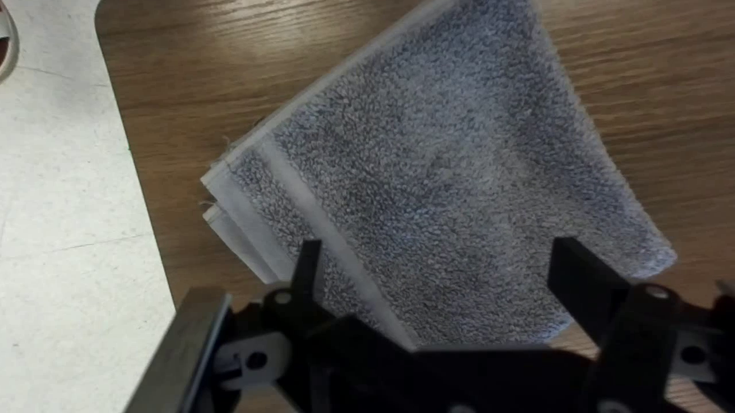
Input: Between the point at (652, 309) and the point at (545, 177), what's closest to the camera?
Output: point at (652, 309)
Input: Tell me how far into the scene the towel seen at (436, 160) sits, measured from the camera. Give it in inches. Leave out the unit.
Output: 8.0
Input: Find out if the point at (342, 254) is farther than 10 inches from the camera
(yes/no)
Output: No
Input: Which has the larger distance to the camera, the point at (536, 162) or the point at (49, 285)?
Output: point at (49, 285)
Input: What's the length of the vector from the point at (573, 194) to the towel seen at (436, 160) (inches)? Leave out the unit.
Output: 2.8
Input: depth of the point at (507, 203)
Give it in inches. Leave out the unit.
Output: 8.3
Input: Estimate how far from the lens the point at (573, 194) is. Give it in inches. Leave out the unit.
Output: 8.2
